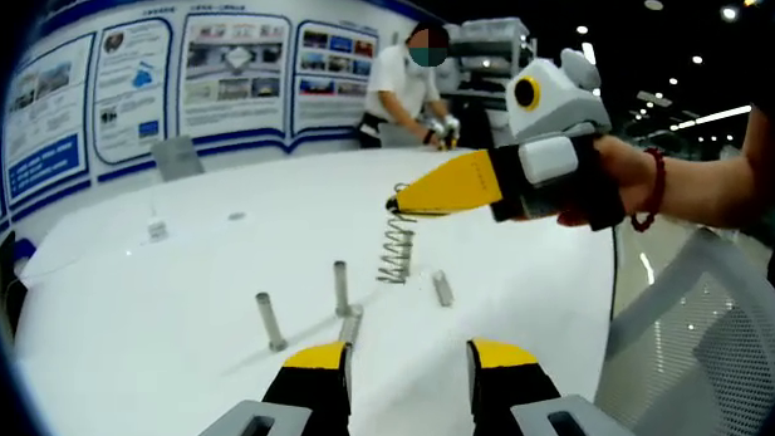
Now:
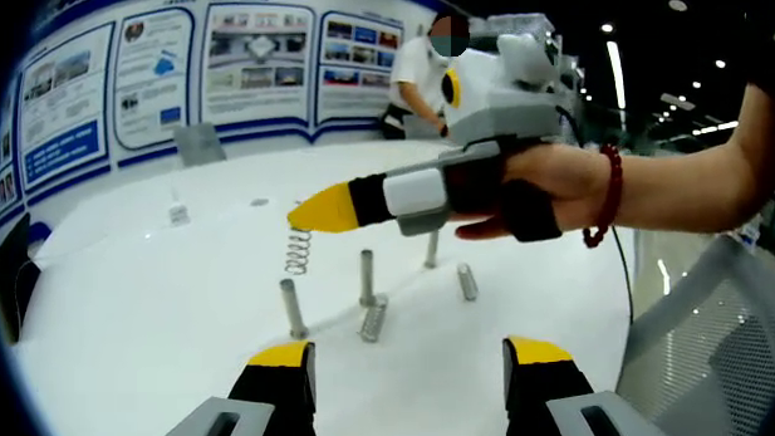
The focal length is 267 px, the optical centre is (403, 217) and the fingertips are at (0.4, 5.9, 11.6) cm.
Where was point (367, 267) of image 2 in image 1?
[341, 277]
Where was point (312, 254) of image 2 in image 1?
[286, 267]
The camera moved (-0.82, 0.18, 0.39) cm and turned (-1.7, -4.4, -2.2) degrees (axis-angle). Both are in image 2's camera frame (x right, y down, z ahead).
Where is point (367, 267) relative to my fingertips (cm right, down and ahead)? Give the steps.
In image 1: (341, 277)
Lens distortion: small
Corrected for the turn = (341, 277) rotated by (1.7, 4.4, 2.2) degrees = (361, 266)
Shift in x = 361 - 367 = -6 px, too small to triangulate
Estimated depth: about 23.6 cm
Right of the camera = (x - centre x) * depth / focal length = (367 - 403) * 23.6 / 267 = -3.2 cm
Down from the camera = (y - centre y) * depth / focal length = (267 - 217) * 23.6 / 267 = 4.4 cm
From the fingertips = (right, down, depth) - fingertips = (-3.2, 4.4, 23.6) - (0.4, 5.9, 11.6) = (-3.6, -1.5, 12.0) cm
Would the fingertips close on that exact spot? no
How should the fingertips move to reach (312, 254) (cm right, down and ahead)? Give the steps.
In image 1: (286, 267)
Lens distortion: small
Corrected for the turn = (286, 267) rotated by (1.7, 4.4, 2.2) degrees = (309, 253)
Shift in x = 309 - 312 = -3 px, too small to triangulate
Estimated depth: about 32.9 cm
Right of the camera: about -11.8 cm
Down from the camera: about 4.8 cm
From the fingertips = (right, down, depth) - fingertips = (-11.8, 4.8, 32.9) - (0.4, 5.9, 11.6) = (-12.2, -1.1, 21.3) cm
Would the fingertips close on that exact spot? no
